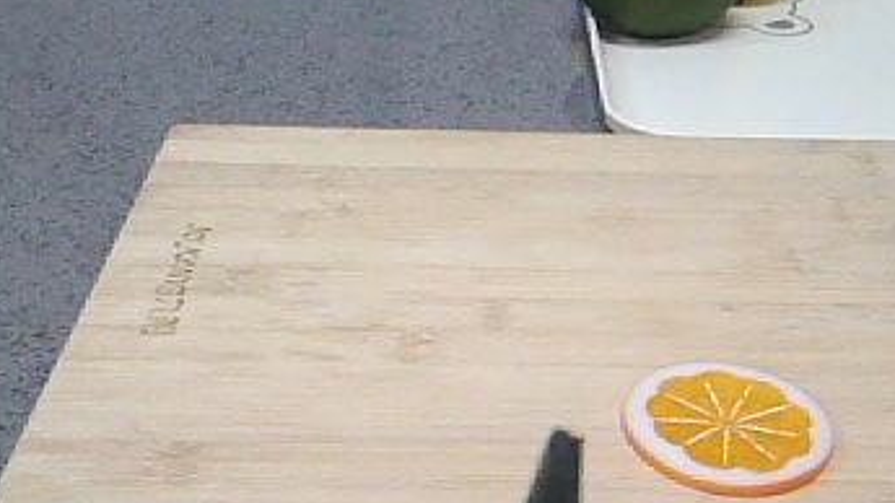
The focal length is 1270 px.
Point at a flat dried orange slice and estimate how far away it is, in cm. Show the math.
Pixel: (730, 426)
Endpoints: (621, 414), (834, 445)
Size in the image = sqrt((834 - 621)**2 + (445 - 414)**2) = 215 px
Actual size ~ 5.9 cm
Distance from the camera = focal length * actual size / size in the image = 1270 * 5.9 / 215 = 34.9 cm
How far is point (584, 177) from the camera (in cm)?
48.5
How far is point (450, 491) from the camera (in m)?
0.332
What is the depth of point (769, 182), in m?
0.487
